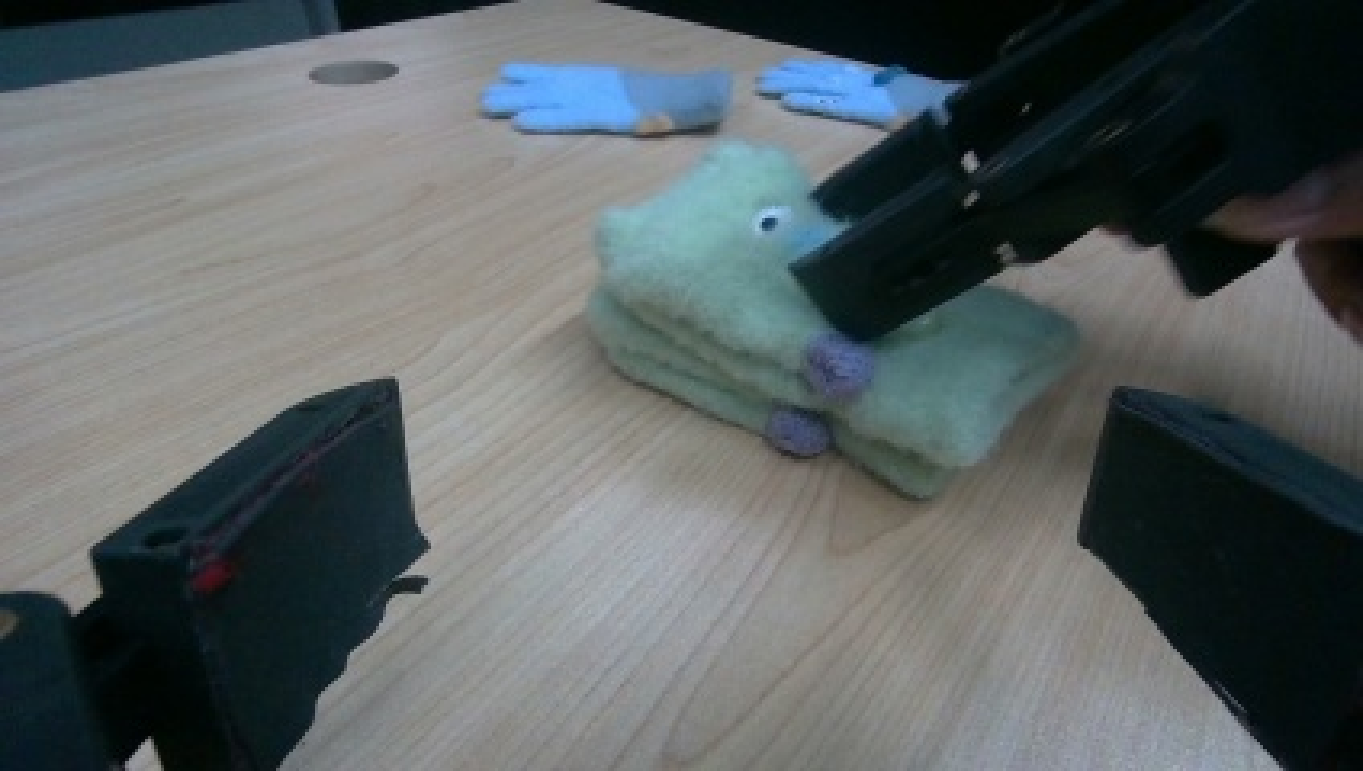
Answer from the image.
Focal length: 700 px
- Reading this photo left to right like a line of text, which comes first, the face mitten seen at [554, 97] or the purple bobble seen at [840, 361]?
- the face mitten
- Were both items moved onto the same ray from the camera without changing their distances, which would be the occluder, the face mitten seen at [554, 97] or the purple bobble seen at [840, 361]?
- the purple bobble
- If a cord tied at the lens exactly reached the purple bobble seen at [840, 361], would it be too short for the face mitten seen at [554, 97]?
- yes
- Would moving the purple bobble seen at [840, 361] rightward in the camera view bring it horizontally closer to the face mitten seen at [554, 97]?
- no
